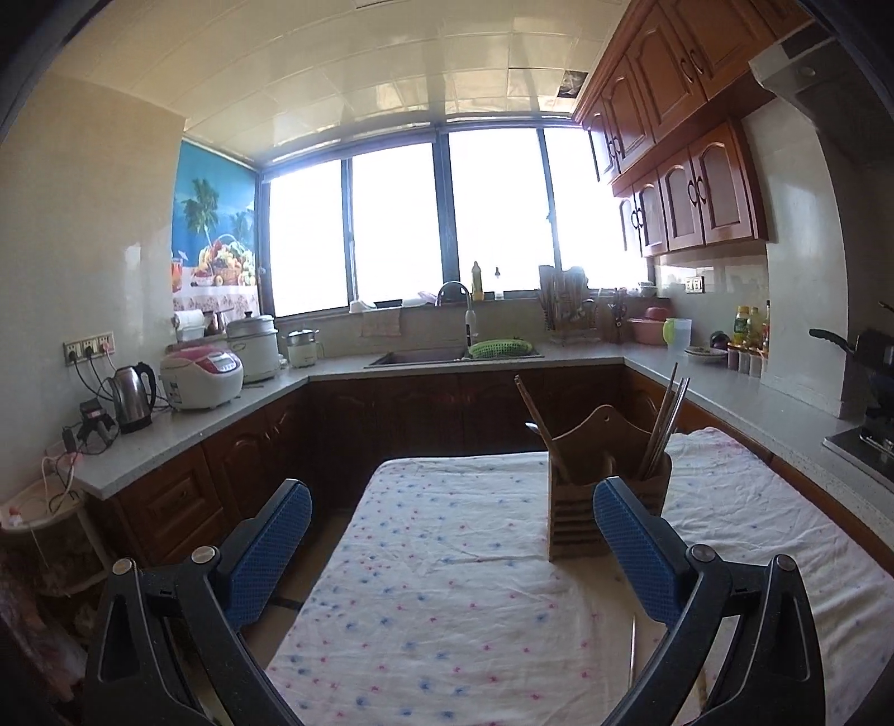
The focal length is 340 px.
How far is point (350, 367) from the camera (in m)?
1.578
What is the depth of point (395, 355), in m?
1.860
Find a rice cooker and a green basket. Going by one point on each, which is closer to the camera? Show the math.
Rice cooker: pixel (203, 376), depth ≈ 93.4 cm
Green basket: pixel (489, 349), depth ≈ 151.6 cm
Compare the depths: 93.4 < 151.6
Closer: rice cooker
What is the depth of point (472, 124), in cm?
177.6
